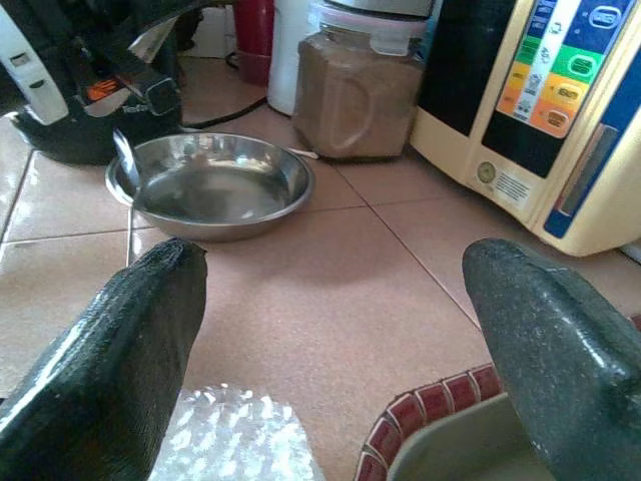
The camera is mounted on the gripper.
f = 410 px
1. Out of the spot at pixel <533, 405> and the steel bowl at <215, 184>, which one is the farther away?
the steel bowl at <215, 184>
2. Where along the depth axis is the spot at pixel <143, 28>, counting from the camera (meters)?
0.207 meters
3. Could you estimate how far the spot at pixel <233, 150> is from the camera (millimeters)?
385 millimeters
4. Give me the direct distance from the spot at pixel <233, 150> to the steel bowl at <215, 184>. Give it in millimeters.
46 millimeters
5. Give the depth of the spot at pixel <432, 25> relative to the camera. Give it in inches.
16.3 inches
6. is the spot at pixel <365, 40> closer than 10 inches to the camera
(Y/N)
N
